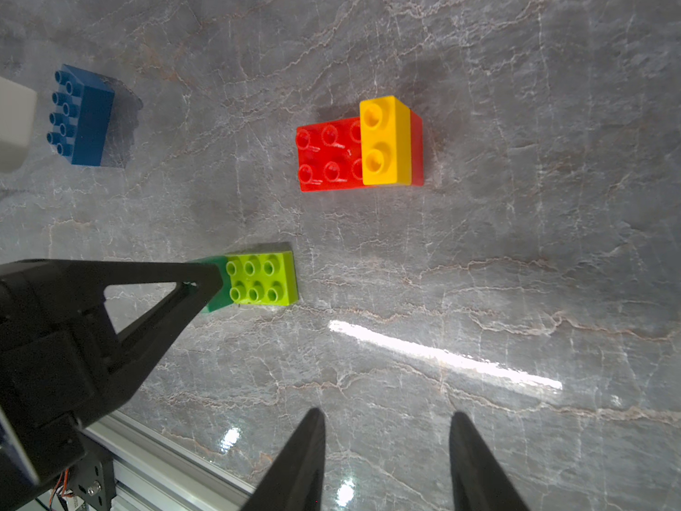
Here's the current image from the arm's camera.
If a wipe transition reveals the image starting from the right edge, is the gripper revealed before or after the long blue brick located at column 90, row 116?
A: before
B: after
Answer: A
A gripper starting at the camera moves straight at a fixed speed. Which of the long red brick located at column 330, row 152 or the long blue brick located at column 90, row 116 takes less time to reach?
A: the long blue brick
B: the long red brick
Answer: B
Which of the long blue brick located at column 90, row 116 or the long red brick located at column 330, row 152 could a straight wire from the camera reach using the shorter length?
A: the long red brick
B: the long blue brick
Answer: A
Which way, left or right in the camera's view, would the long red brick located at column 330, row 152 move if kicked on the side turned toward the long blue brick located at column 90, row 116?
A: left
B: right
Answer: B
